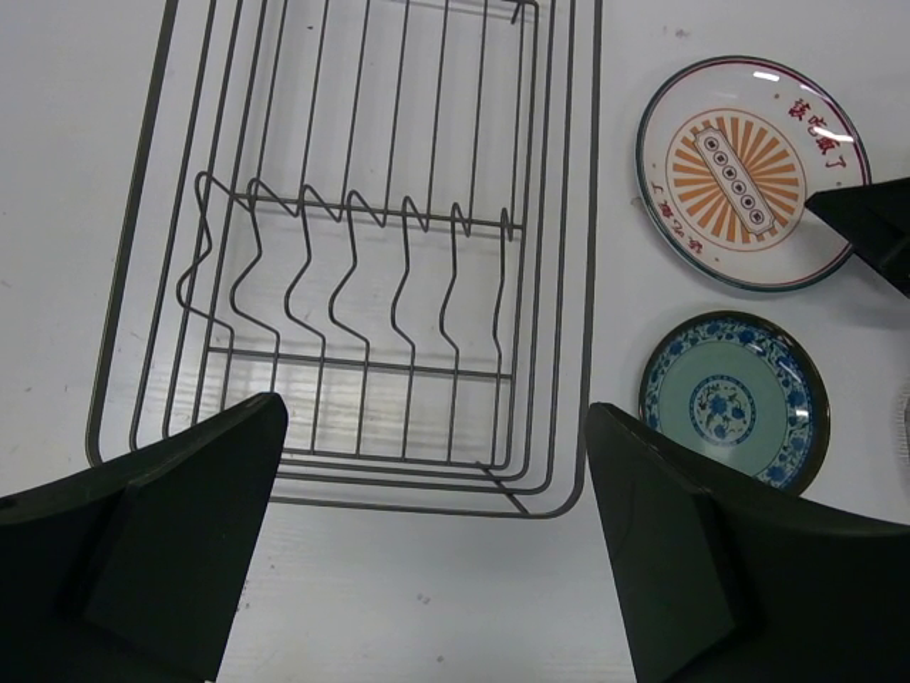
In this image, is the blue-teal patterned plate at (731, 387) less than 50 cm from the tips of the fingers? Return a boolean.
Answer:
true
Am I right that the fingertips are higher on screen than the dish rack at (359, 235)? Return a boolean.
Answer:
false
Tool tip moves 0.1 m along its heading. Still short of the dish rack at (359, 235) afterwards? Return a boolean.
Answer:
true
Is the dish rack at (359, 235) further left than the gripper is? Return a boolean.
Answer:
true
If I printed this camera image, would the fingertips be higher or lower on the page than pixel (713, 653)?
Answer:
higher
